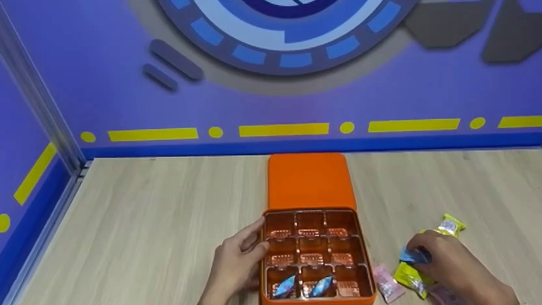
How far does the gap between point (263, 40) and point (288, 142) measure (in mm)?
272

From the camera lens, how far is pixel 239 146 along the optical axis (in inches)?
34.02

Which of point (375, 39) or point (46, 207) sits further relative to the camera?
point (46, 207)

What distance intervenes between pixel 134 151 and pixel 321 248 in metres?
0.52

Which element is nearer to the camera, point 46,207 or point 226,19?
point 226,19

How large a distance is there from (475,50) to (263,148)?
1.669 ft

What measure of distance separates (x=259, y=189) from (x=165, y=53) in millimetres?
355

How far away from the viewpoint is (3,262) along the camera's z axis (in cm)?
65.5

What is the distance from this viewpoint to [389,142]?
0.87 m

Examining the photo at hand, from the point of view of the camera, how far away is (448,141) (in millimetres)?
870

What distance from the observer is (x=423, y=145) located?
871 millimetres

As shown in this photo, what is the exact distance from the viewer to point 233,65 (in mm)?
727

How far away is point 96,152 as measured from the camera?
87.6 cm

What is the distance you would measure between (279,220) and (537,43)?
2.067ft

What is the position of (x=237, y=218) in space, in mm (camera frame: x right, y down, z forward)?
(-70, 138, 723)

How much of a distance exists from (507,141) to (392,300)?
1.823 feet

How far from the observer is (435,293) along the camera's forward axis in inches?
23.12

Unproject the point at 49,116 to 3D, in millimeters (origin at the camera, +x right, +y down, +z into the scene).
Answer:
(-499, -82, 768)

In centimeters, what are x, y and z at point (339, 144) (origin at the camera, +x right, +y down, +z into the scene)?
(17.2, -2.0, 86.5)

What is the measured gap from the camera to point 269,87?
0.77 metres
